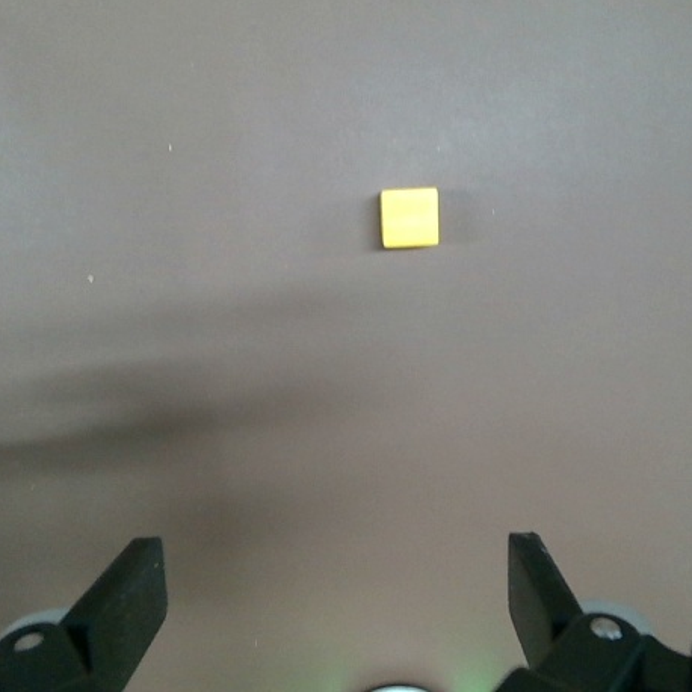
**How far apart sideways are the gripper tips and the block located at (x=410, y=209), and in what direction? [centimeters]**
For the block located at (x=410, y=209): 4.5 centimeters right.

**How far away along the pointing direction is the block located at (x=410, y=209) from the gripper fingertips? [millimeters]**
About 372 millimeters along the axis.

